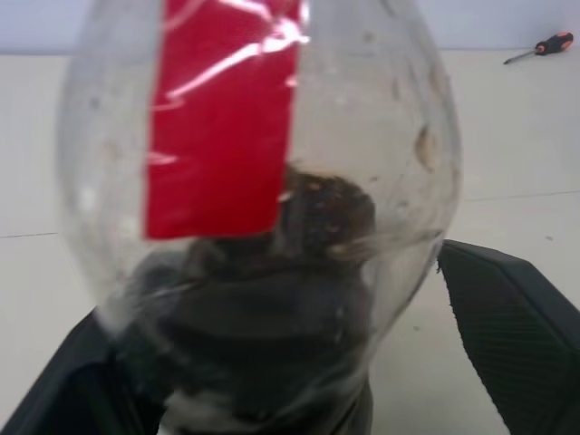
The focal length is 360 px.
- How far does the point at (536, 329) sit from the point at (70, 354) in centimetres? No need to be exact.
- Approx. 8 centimetres
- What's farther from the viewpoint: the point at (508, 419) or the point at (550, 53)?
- The point at (550, 53)
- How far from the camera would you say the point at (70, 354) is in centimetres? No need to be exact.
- Approx. 6 centimetres
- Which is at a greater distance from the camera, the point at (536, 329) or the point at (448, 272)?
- The point at (448, 272)
